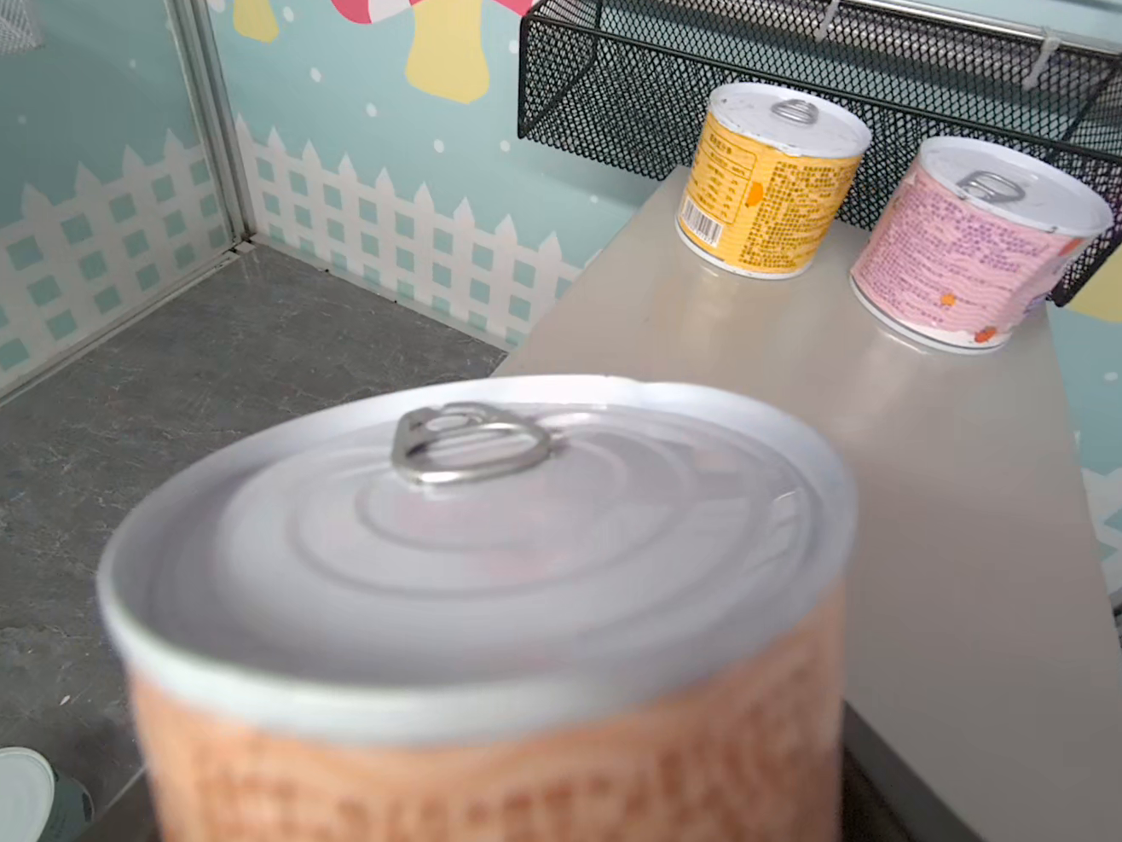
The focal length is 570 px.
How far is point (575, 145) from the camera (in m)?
0.419
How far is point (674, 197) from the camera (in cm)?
33.5
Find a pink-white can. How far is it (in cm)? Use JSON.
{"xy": [991, 220], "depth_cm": 22.6}
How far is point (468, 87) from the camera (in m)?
0.625
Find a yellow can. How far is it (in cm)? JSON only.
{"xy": [780, 142], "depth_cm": 24.9}
